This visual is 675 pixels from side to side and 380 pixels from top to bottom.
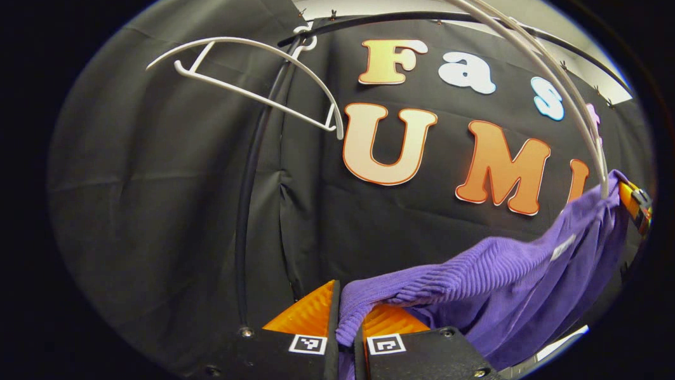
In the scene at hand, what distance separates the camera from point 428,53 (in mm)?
579

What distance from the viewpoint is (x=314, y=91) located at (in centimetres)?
79.6

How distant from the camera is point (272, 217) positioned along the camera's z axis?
80.6 cm

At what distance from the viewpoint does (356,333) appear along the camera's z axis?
73mm

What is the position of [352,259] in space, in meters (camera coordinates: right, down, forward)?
(0.056, 0.318, 0.771)

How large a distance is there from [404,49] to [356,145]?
52.4cm

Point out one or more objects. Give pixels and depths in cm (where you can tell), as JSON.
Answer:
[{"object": "black upright pole", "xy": [244, 210], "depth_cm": 28.8}, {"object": "purple ribbed garment", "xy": [501, 273]}, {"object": "white hanger", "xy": [514, 39]}]

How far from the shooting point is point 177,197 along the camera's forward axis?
15.88 inches

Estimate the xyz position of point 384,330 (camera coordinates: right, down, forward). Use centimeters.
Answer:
(2.2, 8.0, 7.7)

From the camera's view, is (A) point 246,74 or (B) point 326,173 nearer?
(A) point 246,74

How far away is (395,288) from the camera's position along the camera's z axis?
0.105 m

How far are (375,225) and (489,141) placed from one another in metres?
0.535

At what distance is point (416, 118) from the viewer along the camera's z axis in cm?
63.2

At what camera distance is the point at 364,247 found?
74.6 cm

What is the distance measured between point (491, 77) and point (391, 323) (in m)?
0.875

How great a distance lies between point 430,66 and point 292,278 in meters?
1.203

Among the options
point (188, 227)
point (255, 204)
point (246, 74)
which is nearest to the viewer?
point (188, 227)

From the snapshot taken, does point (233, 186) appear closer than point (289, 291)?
Yes
